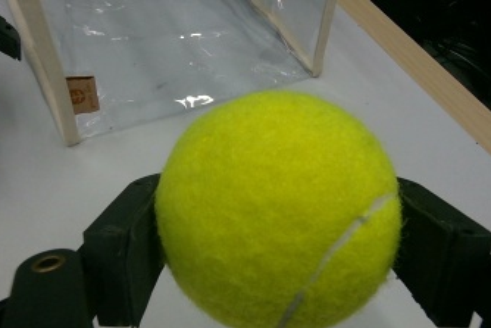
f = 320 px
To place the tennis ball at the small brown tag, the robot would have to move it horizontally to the left in the image.
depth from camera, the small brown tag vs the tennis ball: farther
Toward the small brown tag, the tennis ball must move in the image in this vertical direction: up.
